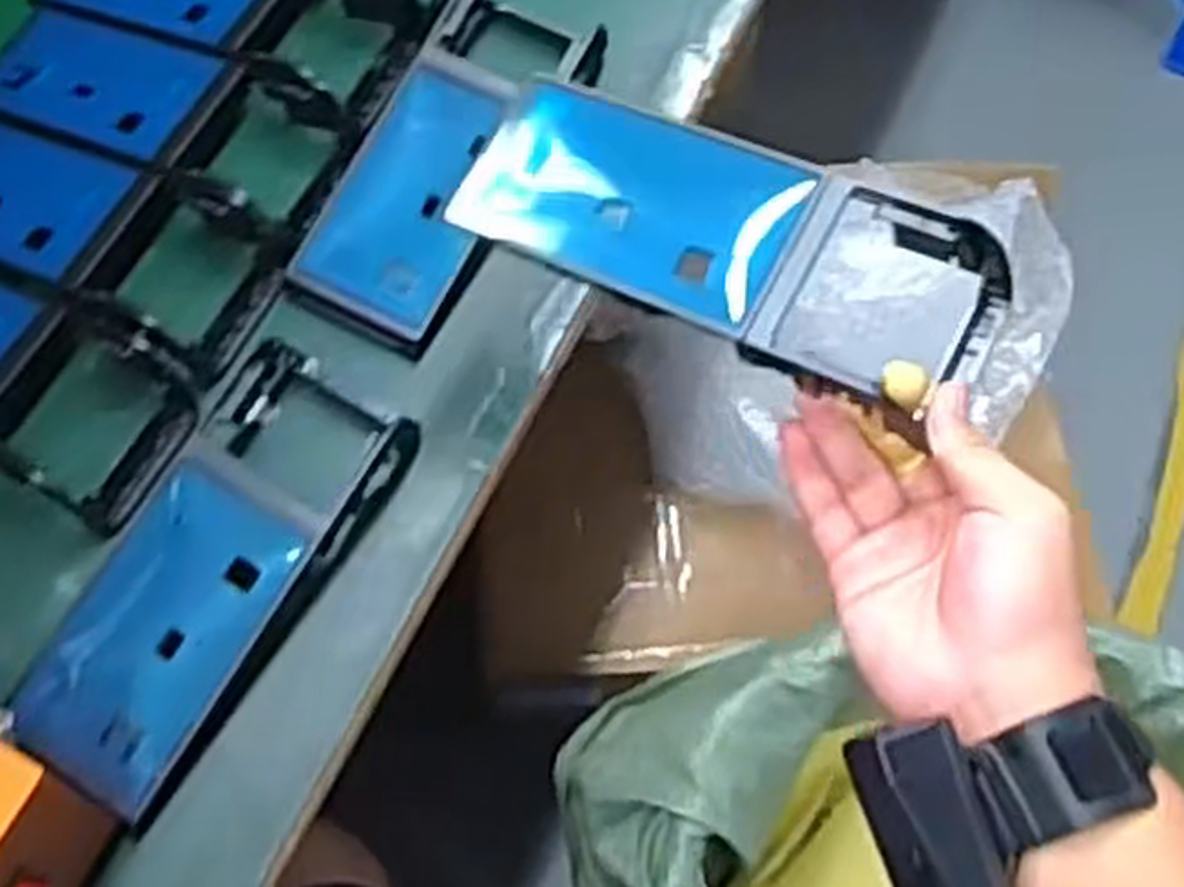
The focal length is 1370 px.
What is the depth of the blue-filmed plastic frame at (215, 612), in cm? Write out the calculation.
Endpoints: (346, 393), (69, 783)
Actual span ~ 20.6 cm
Span in the image = sqrt((346 - 69)**2 + (783 - 393)**2) = 478 px
Distance = focal length * actual span / span in the image = 1370 * 20.6 / 478 = 59.0 cm
